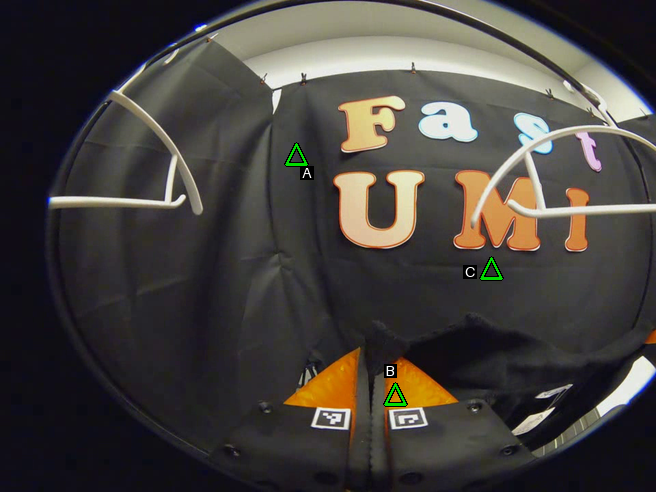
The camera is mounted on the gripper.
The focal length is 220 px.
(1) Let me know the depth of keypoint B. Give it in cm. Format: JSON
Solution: {"value_cm": 7.9}
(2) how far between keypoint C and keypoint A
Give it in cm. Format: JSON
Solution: {"value_cm": 90.2}
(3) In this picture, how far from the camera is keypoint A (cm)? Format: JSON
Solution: {"value_cm": 84.2}
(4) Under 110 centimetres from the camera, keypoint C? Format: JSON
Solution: {"value": true}
